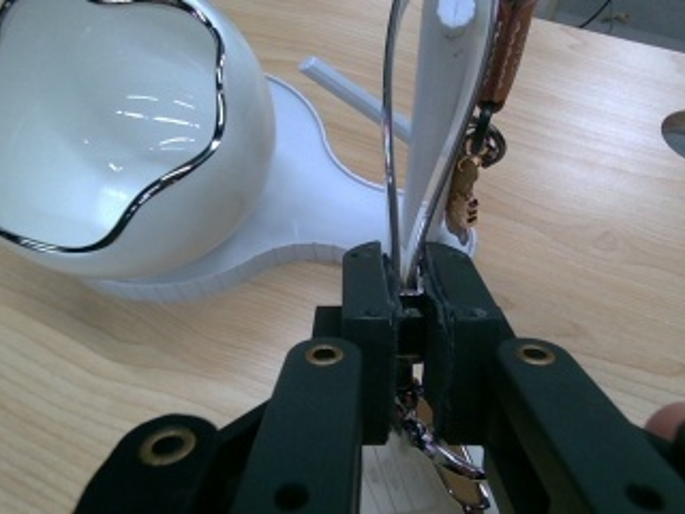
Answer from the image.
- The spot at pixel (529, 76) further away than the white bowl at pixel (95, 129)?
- yes
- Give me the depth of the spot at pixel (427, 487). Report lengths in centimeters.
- 18.8 centimeters
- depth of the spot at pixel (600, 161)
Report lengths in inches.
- 10.8 inches
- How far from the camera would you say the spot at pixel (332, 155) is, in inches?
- 10.6 inches
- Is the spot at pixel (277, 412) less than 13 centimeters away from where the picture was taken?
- yes
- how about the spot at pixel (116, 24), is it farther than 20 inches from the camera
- no
